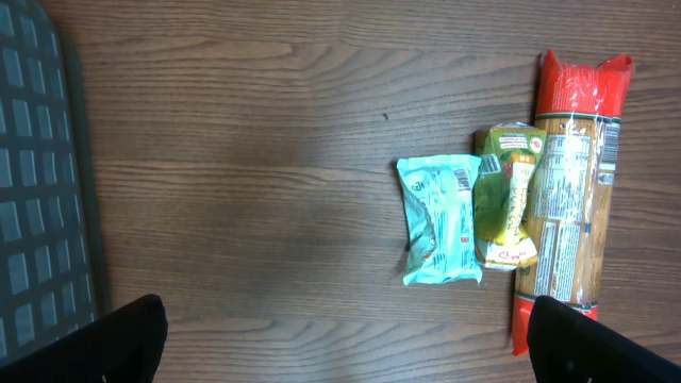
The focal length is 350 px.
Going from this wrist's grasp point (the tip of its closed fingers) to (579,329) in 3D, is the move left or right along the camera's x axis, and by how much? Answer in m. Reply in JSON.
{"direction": "right", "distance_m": 0.051}

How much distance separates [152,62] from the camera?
1.127ft

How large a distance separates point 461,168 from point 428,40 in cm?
13.4

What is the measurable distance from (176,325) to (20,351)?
0.474 feet

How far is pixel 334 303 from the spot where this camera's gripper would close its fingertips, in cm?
28.3

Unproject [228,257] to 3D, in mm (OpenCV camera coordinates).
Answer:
(-119, 68, 360)

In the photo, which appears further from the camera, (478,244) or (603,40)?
(603,40)

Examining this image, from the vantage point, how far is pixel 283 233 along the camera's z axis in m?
0.36

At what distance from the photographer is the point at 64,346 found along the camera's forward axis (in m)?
0.07

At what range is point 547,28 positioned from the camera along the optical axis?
35.0 cm

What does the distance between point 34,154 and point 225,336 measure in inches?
9.35

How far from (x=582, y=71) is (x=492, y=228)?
16.9cm

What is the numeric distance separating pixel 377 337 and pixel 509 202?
194 millimetres

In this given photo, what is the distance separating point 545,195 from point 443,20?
7.87 inches

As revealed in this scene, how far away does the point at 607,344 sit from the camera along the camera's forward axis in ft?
0.22

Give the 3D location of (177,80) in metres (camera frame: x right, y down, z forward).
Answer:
(-0.166, -0.113, 0.345)

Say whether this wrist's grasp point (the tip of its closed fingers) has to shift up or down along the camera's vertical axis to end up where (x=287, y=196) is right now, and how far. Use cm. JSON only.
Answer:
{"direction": "up", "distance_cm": 3.0}

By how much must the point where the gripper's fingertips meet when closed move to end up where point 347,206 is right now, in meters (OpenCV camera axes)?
(0.006, -0.019, 0.263)

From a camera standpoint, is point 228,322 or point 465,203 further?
point 228,322

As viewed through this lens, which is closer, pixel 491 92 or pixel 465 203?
pixel 465 203

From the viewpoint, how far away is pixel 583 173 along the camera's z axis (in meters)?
0.32

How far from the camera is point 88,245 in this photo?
0.33m

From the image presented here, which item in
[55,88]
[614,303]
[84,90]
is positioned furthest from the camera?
[614,303]

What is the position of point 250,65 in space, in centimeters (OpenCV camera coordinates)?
(-9.2, -12.8, 34.6)

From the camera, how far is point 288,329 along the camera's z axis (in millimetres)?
367

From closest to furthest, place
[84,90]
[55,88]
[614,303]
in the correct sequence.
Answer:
[55,88]
[84,90]
[614,303]

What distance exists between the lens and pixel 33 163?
25.6cm
